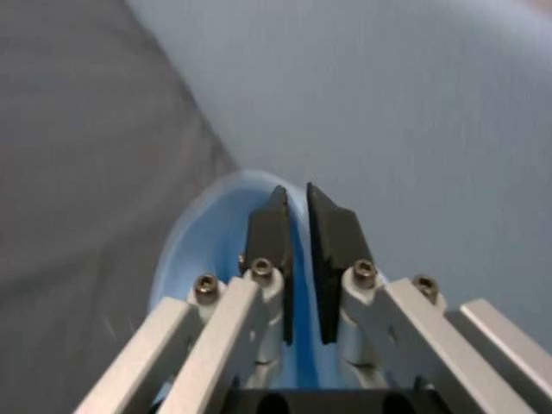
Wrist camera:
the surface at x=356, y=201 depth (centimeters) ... 44.5
